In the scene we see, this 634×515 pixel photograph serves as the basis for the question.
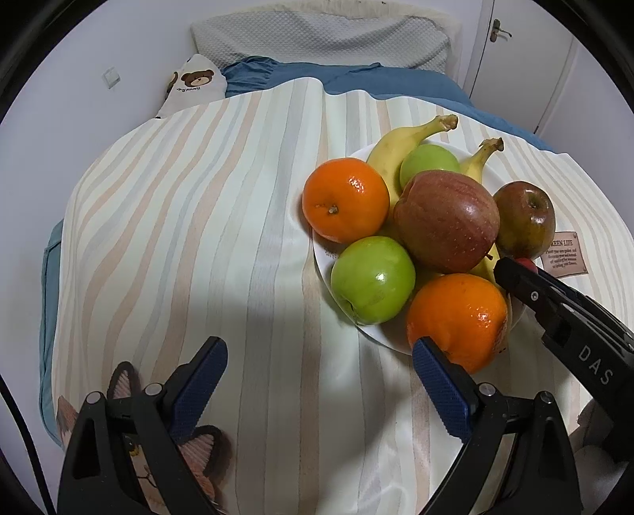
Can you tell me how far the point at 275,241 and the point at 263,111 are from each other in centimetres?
15.3

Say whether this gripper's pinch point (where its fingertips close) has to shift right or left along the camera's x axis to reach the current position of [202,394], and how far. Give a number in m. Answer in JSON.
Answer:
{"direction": "left", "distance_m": 0.045}

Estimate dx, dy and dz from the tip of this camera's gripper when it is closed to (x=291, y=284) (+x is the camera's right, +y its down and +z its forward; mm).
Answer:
(-18, -25, 24)

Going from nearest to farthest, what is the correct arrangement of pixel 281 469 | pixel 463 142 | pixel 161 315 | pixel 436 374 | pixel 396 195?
pixel 436 374 < pixel 281 469 < pixel 161 315 < pixel 396 195 < pixel 463 142

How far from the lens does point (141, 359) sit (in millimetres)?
115

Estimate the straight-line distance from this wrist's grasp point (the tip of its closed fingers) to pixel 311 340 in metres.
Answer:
0.016

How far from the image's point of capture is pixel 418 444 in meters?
0.113

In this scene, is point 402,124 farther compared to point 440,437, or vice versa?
point 402,124

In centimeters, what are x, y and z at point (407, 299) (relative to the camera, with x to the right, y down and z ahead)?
(5.2, 1.8, 13.7)

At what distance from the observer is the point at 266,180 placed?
0.181 m

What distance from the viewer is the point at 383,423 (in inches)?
4.72

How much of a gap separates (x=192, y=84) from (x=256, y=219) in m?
1.005

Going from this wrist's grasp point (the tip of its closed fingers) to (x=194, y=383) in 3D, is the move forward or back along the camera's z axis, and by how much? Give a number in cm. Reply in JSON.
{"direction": "back", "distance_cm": 5.7}

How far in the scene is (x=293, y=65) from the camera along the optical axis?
889mm

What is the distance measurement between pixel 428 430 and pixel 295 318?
0.115m

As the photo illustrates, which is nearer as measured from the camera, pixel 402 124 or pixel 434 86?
pixel 402 124

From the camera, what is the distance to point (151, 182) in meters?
0.180

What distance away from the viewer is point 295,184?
0.593 feet

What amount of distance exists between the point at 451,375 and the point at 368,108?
0.249 metres

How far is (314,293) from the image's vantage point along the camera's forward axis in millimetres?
155

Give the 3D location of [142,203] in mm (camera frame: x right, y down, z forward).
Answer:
(-158, -59, 169)

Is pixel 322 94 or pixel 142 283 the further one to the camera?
pixel 322 94

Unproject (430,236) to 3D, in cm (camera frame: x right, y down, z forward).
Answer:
(5.8, -1.7, 11.6)

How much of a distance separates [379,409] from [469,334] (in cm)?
6.9

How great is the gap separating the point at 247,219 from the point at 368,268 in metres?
0.094

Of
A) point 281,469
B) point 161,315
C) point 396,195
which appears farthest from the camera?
point 396,195

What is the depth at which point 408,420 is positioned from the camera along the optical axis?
12.1cm
